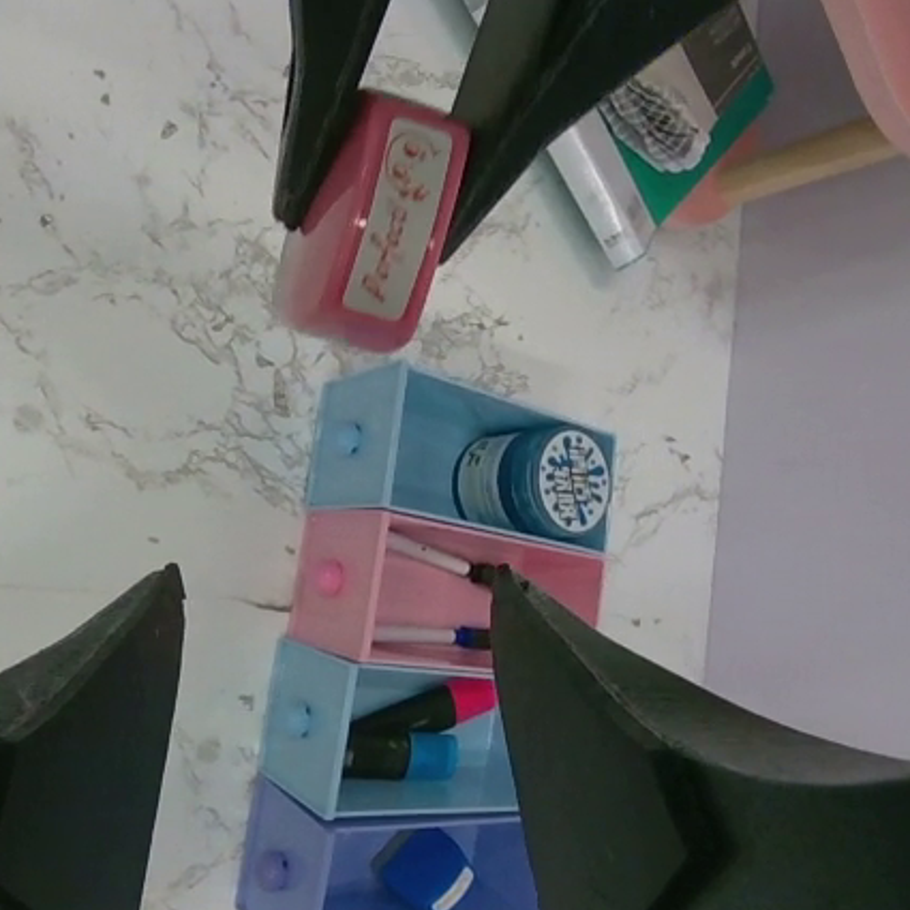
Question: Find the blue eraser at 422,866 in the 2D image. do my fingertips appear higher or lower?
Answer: higher

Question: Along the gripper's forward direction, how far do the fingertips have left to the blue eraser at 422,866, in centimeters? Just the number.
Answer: 5.6

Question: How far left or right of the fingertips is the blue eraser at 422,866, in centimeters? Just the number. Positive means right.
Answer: +4.6

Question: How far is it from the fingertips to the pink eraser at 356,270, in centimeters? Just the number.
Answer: 5.6

